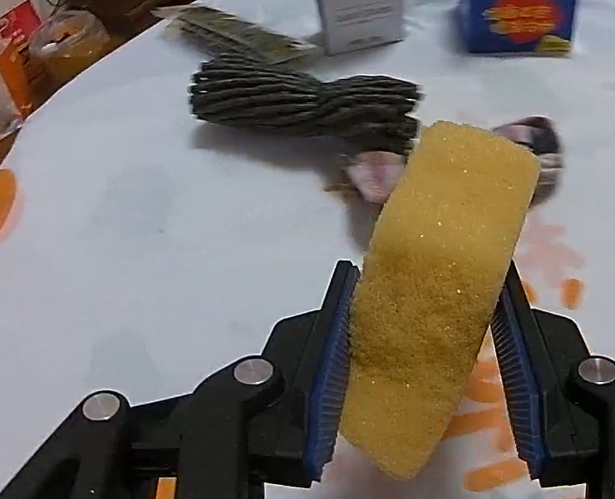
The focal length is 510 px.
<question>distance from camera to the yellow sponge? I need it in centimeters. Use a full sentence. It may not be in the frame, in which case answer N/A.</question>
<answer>The depth of the yellow sponge is 9.7 cm.</answer>
